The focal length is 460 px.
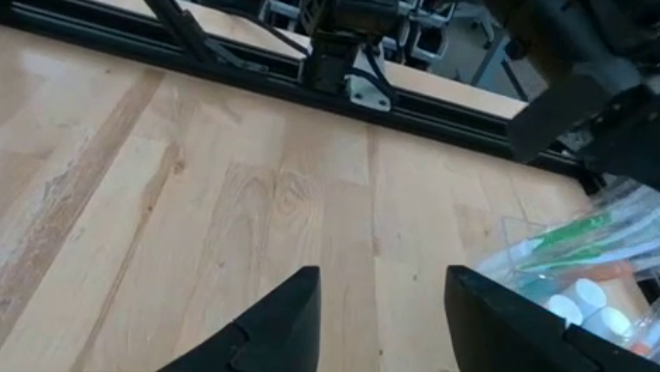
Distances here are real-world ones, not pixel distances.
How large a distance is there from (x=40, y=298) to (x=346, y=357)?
20.3cm

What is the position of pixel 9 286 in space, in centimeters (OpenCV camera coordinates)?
(-20.1, 6.3, 28.4)

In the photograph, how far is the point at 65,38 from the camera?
49.0 cm

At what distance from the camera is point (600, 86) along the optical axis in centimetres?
18.7

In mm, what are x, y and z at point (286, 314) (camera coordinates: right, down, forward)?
(-7, 22, 77)

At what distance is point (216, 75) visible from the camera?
0.51m

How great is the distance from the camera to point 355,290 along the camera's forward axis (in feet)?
1.18

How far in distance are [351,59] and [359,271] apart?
0.25 meters

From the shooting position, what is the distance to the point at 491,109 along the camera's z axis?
0.66m

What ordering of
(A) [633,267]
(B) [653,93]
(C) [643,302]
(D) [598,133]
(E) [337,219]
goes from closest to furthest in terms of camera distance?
(B) [653,93] < (D) [598,133] < (A) [633,267] < (E) [337,219] < (C) [643,302]

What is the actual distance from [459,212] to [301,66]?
238 millimetres

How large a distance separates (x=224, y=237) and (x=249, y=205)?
0.04 m

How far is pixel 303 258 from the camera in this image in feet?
1.21

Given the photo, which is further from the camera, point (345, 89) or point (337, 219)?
point (345, 89)

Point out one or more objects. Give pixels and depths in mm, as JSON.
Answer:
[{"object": "black frame rail", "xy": [239, 54], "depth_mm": 546}, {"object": "station", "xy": [618, 295], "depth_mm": 449}]

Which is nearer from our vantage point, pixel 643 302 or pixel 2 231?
pixel 2 231

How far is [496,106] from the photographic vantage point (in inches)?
26.54

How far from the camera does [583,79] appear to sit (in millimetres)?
190
